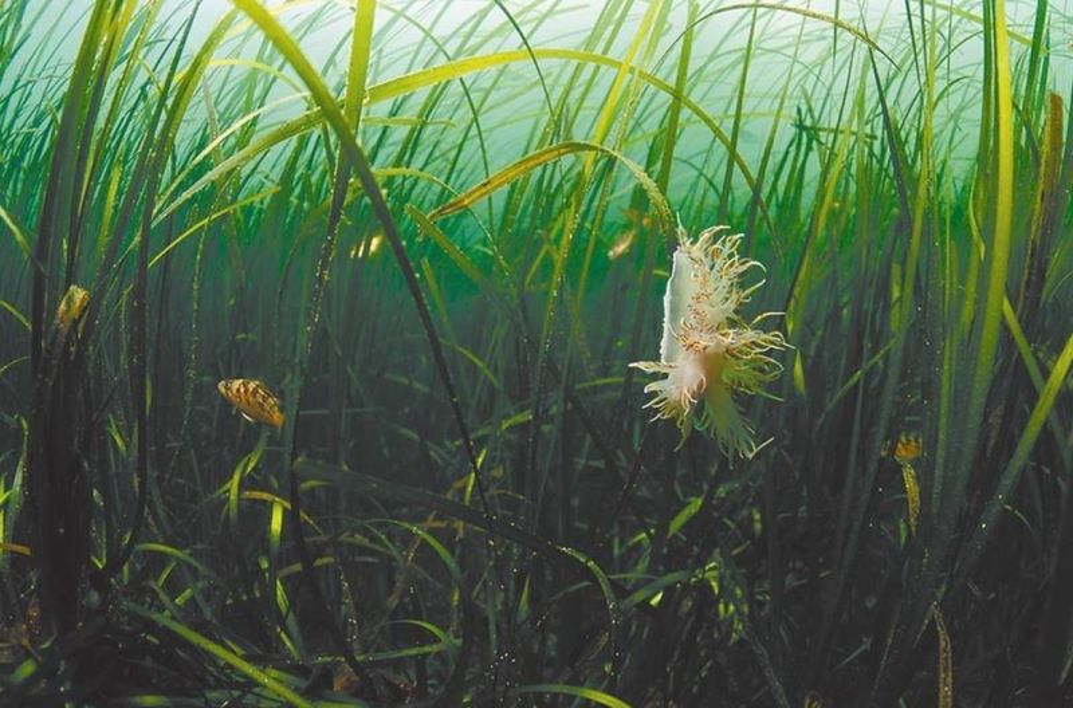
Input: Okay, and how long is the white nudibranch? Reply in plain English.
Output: 8.0 cm.
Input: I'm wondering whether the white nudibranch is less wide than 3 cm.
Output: Nope.
